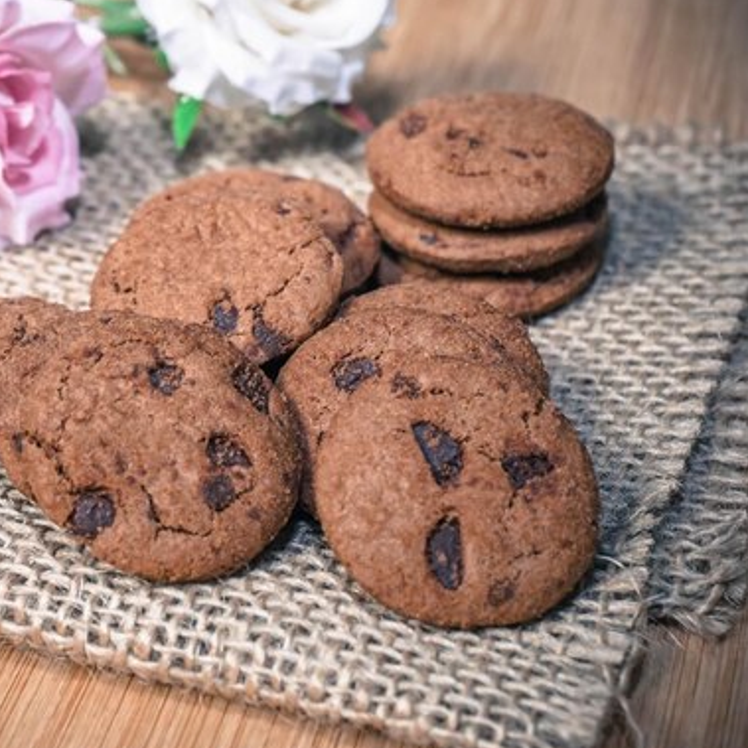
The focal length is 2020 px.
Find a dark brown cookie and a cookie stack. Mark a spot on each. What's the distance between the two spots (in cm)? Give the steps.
Dark brown cookie: at (149, 445), depth ≈ 39.6 cm
Cookie stack: at (492, 198), depth ≈ 44.3 cm
Gap across the image ≈ 9.1 cm
Depth gap = 44.3 − 39.6 = 4.7 cm
Straight-line distance = √(gap across the image² + depth gap²) = √(9.1² + 4.7²) = 10.2 cm
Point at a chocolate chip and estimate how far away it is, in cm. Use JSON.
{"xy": [447, 553], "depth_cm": 39.0}
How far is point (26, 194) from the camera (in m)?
0.479
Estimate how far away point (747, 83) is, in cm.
54.7
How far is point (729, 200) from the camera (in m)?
0.494
